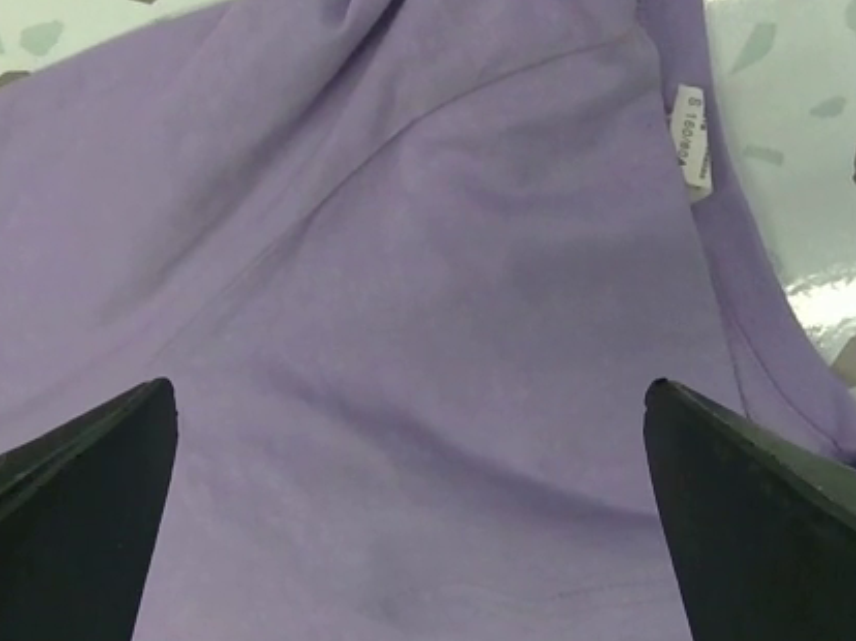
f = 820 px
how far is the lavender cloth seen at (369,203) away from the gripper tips 11.0 cm.
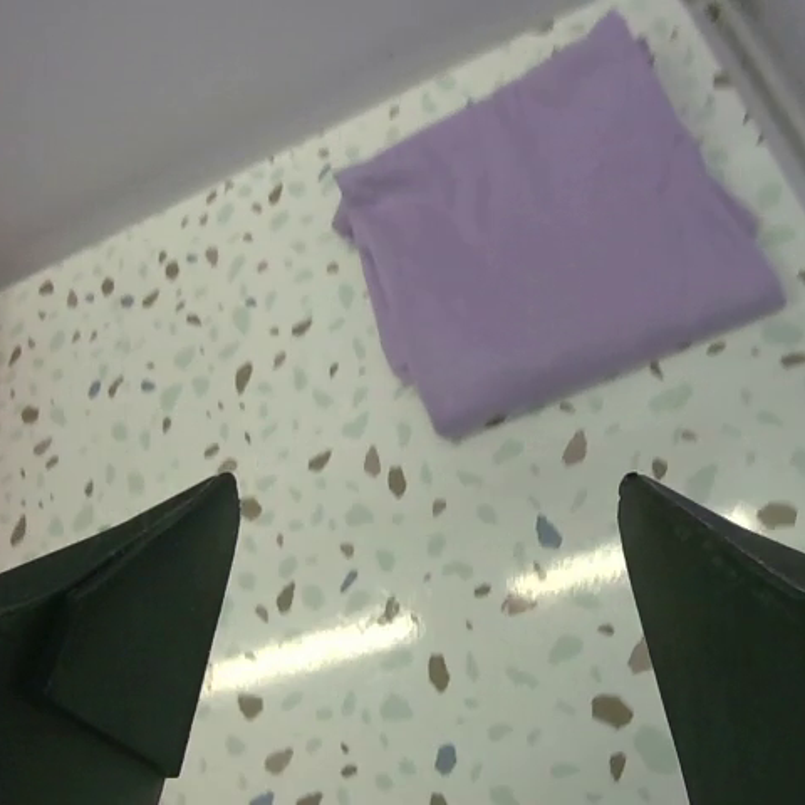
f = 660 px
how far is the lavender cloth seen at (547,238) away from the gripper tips 30.3 cm.
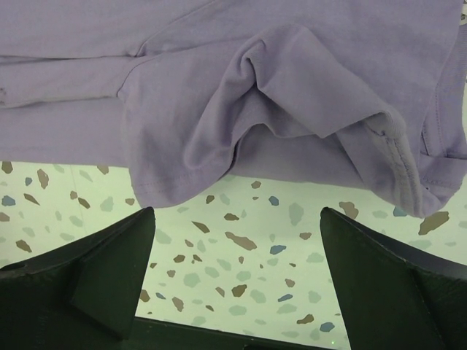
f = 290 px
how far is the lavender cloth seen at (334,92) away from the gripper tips 8.0 cm.
